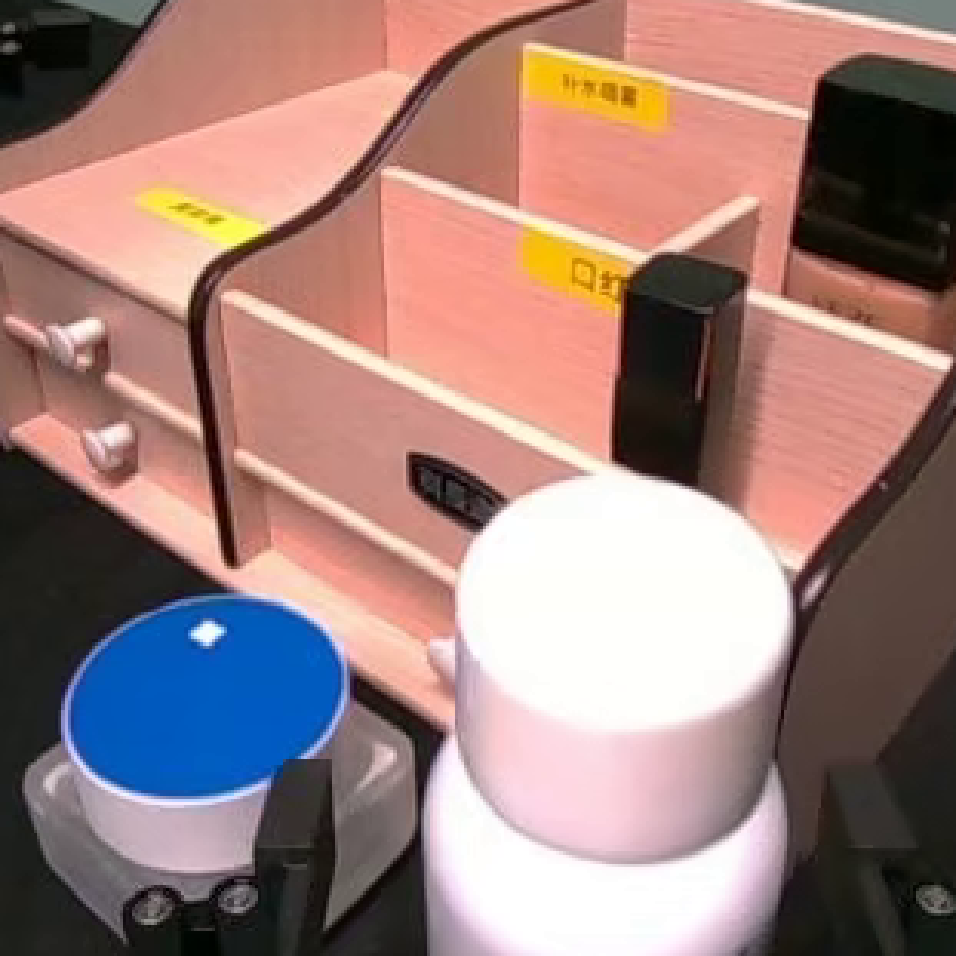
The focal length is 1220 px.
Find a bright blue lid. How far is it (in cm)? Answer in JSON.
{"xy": [216, 690], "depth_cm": 22.9}
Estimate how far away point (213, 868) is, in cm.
21.6
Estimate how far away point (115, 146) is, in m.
0.380
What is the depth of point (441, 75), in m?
0.326
